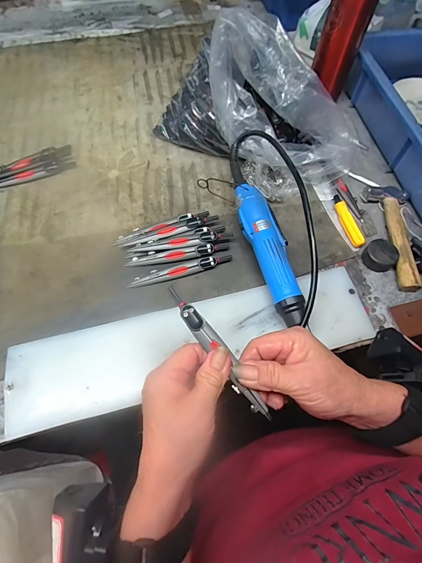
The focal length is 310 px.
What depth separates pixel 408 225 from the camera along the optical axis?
422 millimetres

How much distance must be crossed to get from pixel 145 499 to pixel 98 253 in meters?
0.28

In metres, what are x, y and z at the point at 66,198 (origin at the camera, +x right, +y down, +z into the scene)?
(-0.202, -0.116, 0.433)

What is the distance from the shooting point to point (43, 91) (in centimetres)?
51.8

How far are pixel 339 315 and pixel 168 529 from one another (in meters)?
0.27

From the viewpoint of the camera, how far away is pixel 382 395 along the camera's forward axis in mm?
245

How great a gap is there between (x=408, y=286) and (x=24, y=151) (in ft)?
1.87

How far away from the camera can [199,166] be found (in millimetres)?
467

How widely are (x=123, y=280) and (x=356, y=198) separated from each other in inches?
13.57

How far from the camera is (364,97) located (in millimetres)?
499

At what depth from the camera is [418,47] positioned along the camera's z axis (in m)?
0.57

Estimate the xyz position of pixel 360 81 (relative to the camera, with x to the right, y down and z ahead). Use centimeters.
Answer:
(24.0, -32.2, 49.7)

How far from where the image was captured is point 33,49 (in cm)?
56.0

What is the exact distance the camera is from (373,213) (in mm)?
444

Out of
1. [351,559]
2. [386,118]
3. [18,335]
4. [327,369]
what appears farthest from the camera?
[386,118]

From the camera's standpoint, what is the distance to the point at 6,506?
229 millimetres

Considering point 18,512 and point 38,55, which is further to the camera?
point 38,55

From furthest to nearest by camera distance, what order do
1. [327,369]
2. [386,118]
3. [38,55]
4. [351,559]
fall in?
[38,55] → [386,118] → [327,369] → [351,559]

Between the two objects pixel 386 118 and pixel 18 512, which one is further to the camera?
pixel 386 118

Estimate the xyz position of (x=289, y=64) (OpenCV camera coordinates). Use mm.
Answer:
(105, -291, 415)

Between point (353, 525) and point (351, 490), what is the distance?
32 millimetres

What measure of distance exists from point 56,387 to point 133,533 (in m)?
0.17
